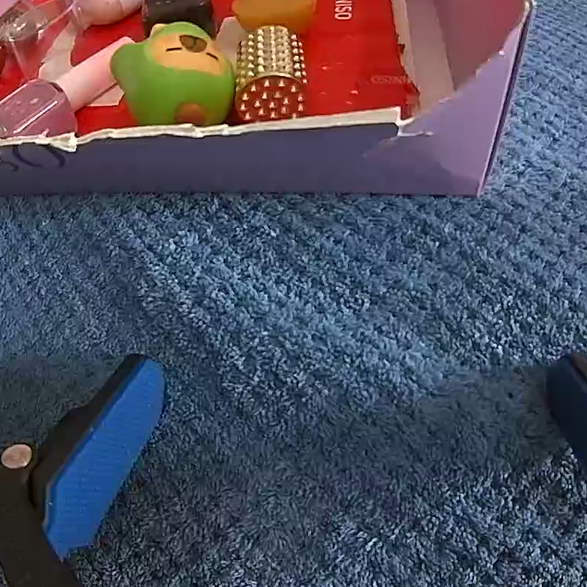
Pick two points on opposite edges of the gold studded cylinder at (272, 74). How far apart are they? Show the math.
Real span ≈ 2.3 cm
Edges: (235, 74), (305, 74)
Span in the image = 305 - 235 = 70 px
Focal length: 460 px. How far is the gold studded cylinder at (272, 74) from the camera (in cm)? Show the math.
Distance from the camera = focal length · real span / span in the image = 460 · 2.3 / 70 = 15.1 cm
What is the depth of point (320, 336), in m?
0.12
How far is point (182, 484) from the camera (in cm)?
9.4
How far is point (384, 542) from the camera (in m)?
0.09
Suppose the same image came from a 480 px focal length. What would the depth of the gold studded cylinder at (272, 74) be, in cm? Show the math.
Distance from the camera = focal length · real span / span in the image = 480 · 2.3 / 70 = 15.8 cm
